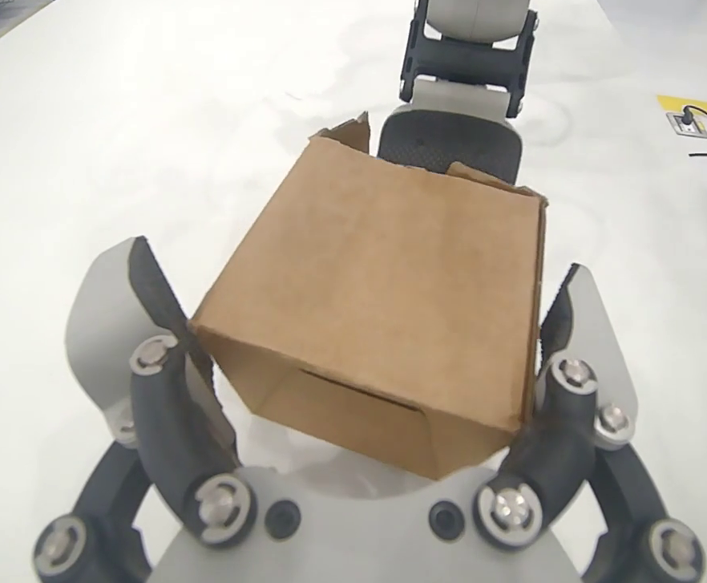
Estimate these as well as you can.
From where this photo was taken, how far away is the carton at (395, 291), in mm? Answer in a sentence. From where the picture was taken, the carton at (395, 291) is about 94 millimetres away.
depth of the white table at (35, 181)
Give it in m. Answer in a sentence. Looking through the camera, the white table at (35, 181) is about 0.229 metres away.
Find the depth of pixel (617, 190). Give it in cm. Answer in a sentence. Measured from the camera, pixel (617, 190) is 23.8 centimetres away.
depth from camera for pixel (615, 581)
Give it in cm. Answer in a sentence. Along the camera's viewing axis, pixel (615, 581) is 6.2 centimetres out.
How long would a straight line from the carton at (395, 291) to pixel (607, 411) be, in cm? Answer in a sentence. Pixel (607, 411) lies at a distance from the carton at (395, 291) of about 5.3 centimetres.
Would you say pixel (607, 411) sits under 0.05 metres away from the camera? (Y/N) N.
